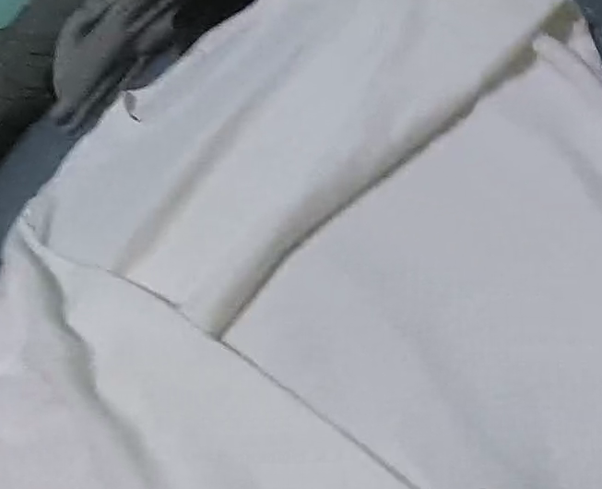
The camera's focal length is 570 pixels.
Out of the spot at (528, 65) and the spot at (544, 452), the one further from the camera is the spot at (528, 65).
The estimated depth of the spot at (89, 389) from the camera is 263 mm.
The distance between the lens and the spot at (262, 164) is 275 mm.
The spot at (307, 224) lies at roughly 214 mm from the camera.
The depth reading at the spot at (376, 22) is 296 mm.
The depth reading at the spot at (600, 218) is 142 mm.
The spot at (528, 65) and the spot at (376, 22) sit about 119 mm from each other.
